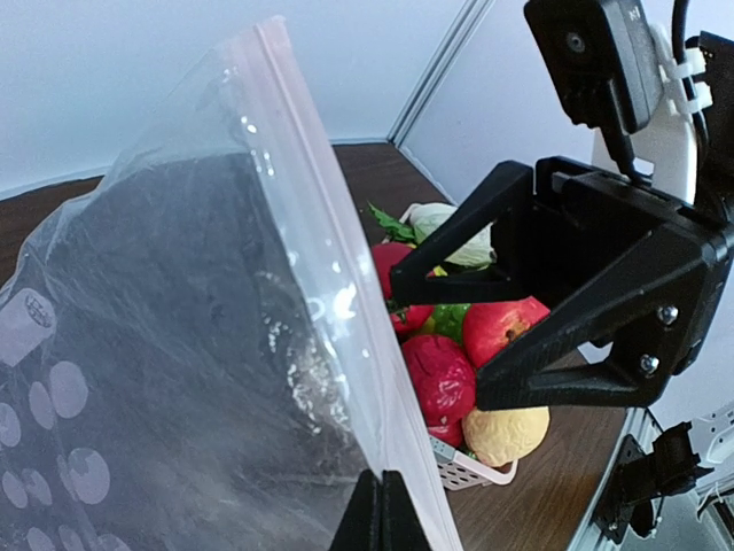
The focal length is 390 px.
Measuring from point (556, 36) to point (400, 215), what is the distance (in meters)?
0.508

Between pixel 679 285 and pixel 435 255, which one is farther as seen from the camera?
pixel 435 255

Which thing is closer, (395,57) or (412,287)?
(412,287)

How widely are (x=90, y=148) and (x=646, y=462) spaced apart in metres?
0.856

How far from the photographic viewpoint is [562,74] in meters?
0.108

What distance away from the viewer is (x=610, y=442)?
1.630 feet

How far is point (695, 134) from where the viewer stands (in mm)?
95

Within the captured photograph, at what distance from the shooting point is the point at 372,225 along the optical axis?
55.6 cm

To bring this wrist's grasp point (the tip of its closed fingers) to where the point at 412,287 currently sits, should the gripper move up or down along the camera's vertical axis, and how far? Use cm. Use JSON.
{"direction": "up", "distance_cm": 5.3}

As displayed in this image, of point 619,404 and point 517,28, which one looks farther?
point 517,28

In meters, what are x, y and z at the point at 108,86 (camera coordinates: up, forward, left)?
(0.237, 0.338, 0.318)

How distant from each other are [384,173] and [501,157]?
22.5 cm

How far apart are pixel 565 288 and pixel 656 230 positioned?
0.067 metres

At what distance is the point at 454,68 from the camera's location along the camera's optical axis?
673mm

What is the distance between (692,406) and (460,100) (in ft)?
2.442

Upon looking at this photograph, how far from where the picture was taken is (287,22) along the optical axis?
43.1cm

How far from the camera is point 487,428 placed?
0.278m

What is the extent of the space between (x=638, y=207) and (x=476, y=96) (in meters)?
0.663

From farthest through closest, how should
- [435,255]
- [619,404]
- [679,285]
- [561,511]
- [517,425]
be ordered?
1. [561,511]
2. [517,425]
3. [435,255]
4. [619,404]
5. [679,285]

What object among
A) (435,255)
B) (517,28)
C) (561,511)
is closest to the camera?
(435,255)

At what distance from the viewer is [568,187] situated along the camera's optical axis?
0.444 feet

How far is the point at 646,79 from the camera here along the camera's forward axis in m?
0.086

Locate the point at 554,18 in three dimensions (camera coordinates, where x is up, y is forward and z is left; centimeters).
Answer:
(8.6, 9.4, -5.7)

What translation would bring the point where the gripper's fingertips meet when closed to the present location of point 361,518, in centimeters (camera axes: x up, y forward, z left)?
(0.6, -2.4, 0.4)

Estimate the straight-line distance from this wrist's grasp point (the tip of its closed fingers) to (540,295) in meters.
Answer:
0.125

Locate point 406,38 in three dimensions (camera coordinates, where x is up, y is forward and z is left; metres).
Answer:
(0.440, 0.585, -0.053)

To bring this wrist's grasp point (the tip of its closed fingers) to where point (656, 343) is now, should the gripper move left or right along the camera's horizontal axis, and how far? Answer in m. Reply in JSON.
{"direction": "right", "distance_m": 0.090}
